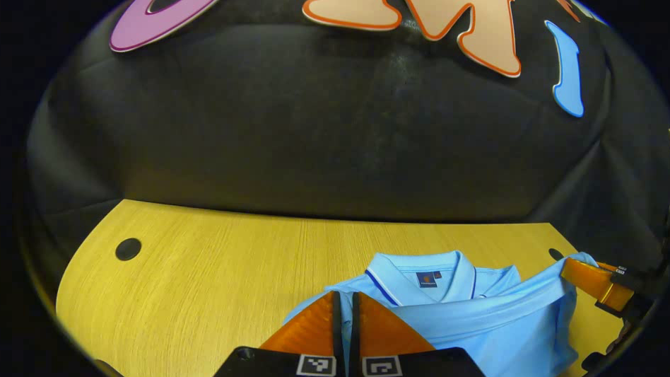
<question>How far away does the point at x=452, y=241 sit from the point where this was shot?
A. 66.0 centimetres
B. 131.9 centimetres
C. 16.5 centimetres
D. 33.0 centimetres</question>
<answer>D</answer>
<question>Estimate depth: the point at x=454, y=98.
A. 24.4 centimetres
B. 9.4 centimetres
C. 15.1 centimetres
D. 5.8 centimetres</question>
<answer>A</answer>
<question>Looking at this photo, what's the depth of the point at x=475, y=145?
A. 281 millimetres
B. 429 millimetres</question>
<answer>A</answer>
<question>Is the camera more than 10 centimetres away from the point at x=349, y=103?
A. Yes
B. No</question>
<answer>A</answer>
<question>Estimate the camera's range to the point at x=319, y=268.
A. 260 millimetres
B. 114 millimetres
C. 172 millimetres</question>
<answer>A</answer>
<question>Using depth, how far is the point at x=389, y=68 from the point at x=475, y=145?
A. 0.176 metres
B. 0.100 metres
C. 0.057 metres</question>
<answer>A</answer>
